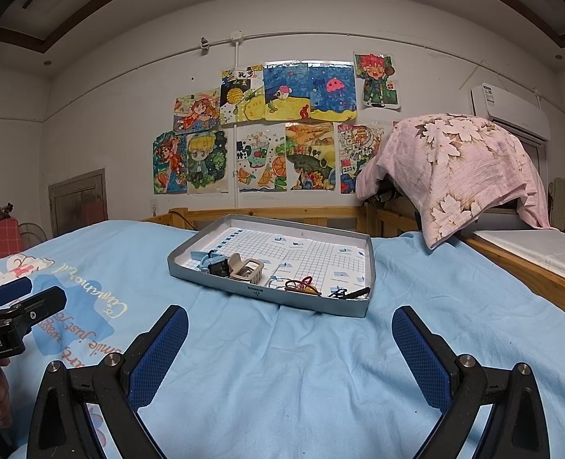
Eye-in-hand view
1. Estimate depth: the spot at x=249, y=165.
~1.27 m
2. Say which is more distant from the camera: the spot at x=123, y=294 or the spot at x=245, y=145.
The spot at x=245, y=145
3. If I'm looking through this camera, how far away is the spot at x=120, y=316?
~0.29 m
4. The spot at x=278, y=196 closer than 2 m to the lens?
Yes
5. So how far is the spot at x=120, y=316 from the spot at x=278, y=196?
~1.06 m
